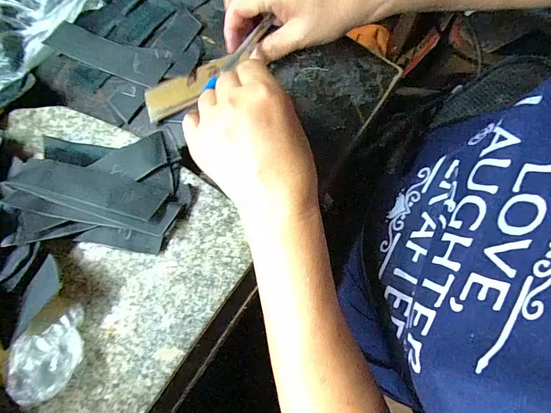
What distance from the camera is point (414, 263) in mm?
283

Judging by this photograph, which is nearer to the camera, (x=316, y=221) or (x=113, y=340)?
(x=316, y=221)

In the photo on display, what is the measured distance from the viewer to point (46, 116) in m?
0.311

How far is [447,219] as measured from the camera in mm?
241

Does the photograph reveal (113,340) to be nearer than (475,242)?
No

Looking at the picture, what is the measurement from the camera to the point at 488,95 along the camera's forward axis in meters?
0.338

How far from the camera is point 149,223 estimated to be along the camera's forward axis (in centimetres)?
26.9

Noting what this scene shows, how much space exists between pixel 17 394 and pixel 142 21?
0.330 m

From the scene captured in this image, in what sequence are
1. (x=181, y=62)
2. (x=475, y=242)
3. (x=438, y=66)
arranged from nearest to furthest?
(x=475, y=242) < (x=181, y=62) < (x=438, y=66)

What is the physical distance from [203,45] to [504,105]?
0.294m

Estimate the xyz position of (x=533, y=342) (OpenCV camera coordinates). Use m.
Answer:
(0.119, 0.063, 0.160)

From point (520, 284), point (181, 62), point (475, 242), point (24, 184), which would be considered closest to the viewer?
point (520, 284)

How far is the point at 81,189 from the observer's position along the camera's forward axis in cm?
27.1

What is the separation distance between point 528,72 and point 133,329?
413 mm

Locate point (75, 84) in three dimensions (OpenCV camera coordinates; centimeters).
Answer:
(-19.3, -11.8, 33.5)

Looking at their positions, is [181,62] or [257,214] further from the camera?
[181,62]

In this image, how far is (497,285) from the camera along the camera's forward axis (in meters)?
0.189

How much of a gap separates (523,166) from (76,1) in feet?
1.320

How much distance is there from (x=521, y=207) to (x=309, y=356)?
0.157 meters

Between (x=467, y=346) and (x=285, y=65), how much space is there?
0.266 meters

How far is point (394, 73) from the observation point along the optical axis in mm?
320

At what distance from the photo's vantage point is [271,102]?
217 mm

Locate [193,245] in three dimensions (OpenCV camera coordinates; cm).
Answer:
(-6.7, 3.2, 28.2)
